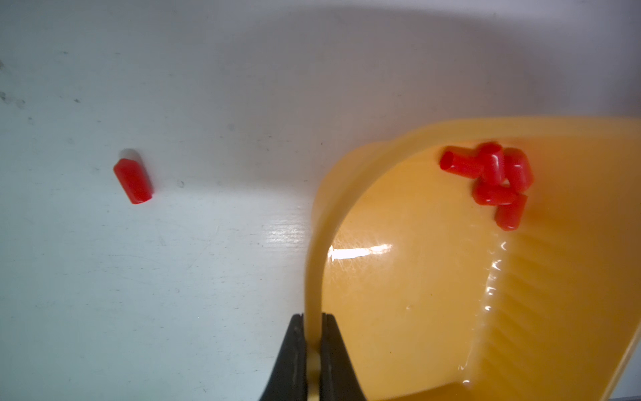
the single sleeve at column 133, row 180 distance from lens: 0.125 metres
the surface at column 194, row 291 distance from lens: 0.160 metres
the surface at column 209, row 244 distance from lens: 0.148 metres
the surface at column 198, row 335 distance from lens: 0.174 metres
